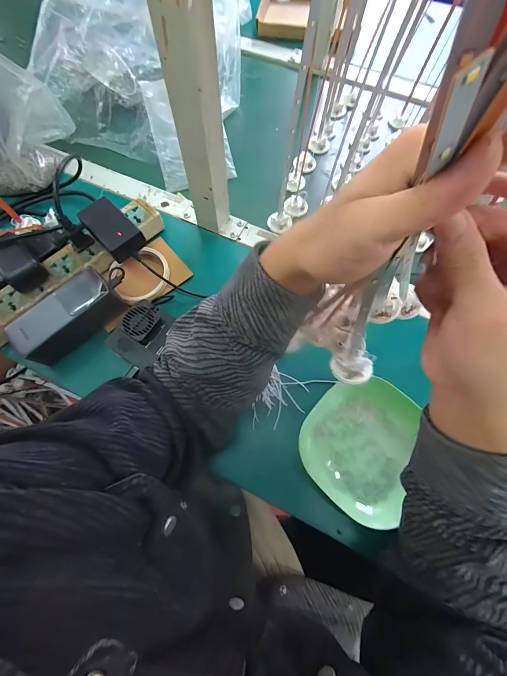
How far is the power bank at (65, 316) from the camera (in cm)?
40.4
